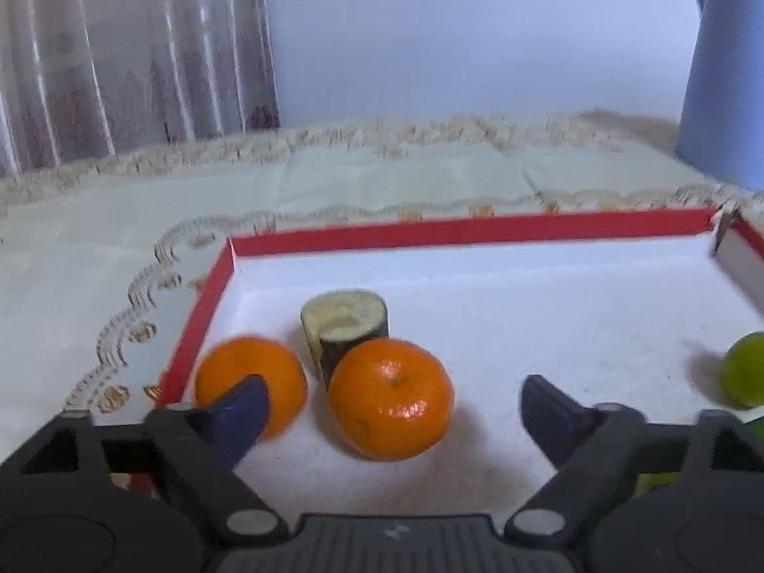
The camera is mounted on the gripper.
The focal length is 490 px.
Suppose the orange seen at column 389, row 390 and the blue kettle were aligned directly in front of the lens, one behind the other. Which would hide the other, the orange seen at column 389, row 390 or the blue kettle?
Answer:
The orange
Trimming the picture strip by strip from its top, does the blue kettle survive longer than the orange seen at column 389, row 390?
Answer:
No
Suppose a straight sweep across the picture passes the orange seen at column 389, row 390 and then the green fruit seen at column 757, row 367. Does it end on the right or left side?
Answer:
Right
Reading this image like a line of Arabic text, which would you reach first, the orange seen at column 389, row 390 or the green fruit seen at column 757, row 367?
Answer:
The green fruit
If the camera's view of one object were obstructed by the other after lining them up, which would be getting obstructed, the orange seen at column 389, row 390 or the blue kettle?
Answer:
The blue kettle
Suppose a fan blew on the blue kettle from the side that faces away from the centre of the picture. Which way would it get pushed, right or left?
Answer:
Left
